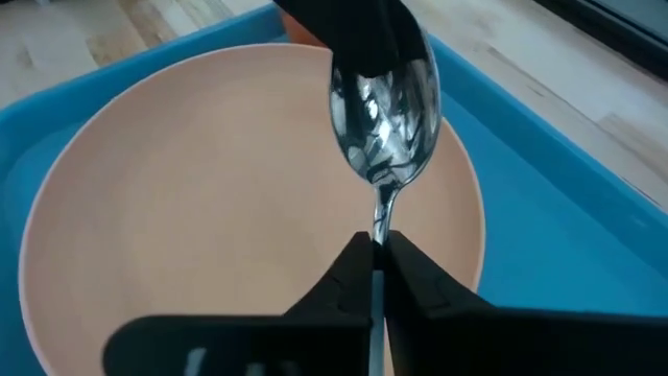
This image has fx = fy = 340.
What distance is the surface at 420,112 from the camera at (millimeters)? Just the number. 96
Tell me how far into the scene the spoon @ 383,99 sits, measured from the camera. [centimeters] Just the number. 9.9
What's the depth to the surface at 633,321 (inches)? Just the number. 1.4
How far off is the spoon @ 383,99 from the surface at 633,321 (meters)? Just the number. 0.077
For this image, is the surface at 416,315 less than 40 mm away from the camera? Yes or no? no
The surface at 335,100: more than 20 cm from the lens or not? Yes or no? no
